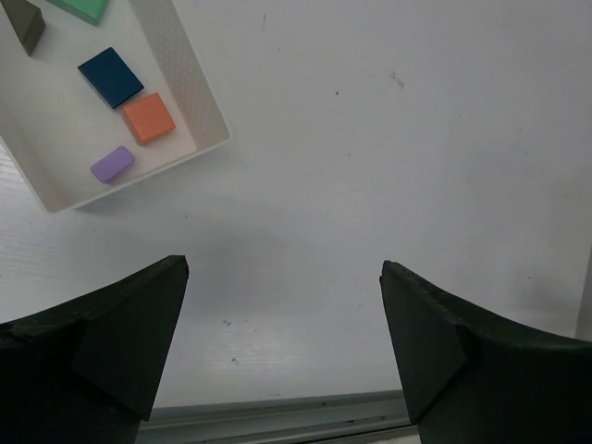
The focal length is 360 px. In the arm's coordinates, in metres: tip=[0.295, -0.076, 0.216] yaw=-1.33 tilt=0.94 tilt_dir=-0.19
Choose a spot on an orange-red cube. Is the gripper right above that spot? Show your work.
Orange-red cube: at (146, 116)
Spot straight below the gripper: (178, 232)
Error right in the image ~ -0.030 m
Error up in the image ~ 0.094 m
Image right, in the arm's axes = (cos(yaw), sin(yaw)) = (cos(-1.33), sin(-1.33)) = (0.238, -0.971)
Image up, in the arm's axes = (-sin(yaw), cos(yaw)) = (0.971, 0.238)
Move = error right * image right + error up * image up = -0.030 * (0.238, -0.971) + 0.094 * (0.971, 0.238) = (0.084, 0.052) m
New position = tip + move = (0.295, -0.076) + (0.084, 0.052) = (0.379, -0.024) m
Length of the move = sqrt(0.084**2 + 0.052**2) = 0.099 m
Lined up (within 0.02 m)? 0.099 >= 0.02, so no
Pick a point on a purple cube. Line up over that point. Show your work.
Purple cube: at (120, 159)
Spot straight below the gripper: (178, 232)
Error right in the image ~ -0.048 m
Error up in the image ~ 0.060 m
Image right, in the arm's axes = (cos(yaw), sin(yaw)) = (cos(-1.33), sin(-1.33)) = (0.238, -0.971)
Image up, in the arm's axes = (-sin(yaw), cos(yaw)) = (0.971, 0.238)
Move = error right * image right + error up * image up = -0.048 * (0.238, -0.971) + 0.060 * (0.971, 0.238) = (0.047, 0.061) m
New position = tip + move = (0.295, -0.076) + (0.047, 0.061) = (0.342, -0.015) m
Length of the move = sqrt(0.047**2 + 0.061**2) = 0.077 m
Already lined up (within 0.02 m)? 0.077 >= 0.02, so no
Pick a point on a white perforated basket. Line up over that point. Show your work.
White perforated basket: at (58, 129)
Spot straight below the gripper: (178, 232)
Error right in the image ~ -0.091 m
Error up in the image ~ 0.083 m
Image right, in the arm's axes = (cos(yaw), sin(yaw)) = (cos(-1.33), sin(-1.33)) = (0.238, -0.971)
Image up, in the arm's axes = (-sin(yaw), cos(yaw)) = (0.971, 0.238)
Move = error right * image right + error up * image up = -0.091 * (0.238, -0.971) + 0.083 * (0.971, 0.238) = (0.059, 0.108) m
New position = tip + move = (0.295, -0.076) + (0.059, 0.108) = (0.354, 0.032) m
Length of the move = sqrt(0.059**2 + 0.108**2) = 0.123 m
Already lined up (within 0.02 m)? 0.123 >= 0.02, so no
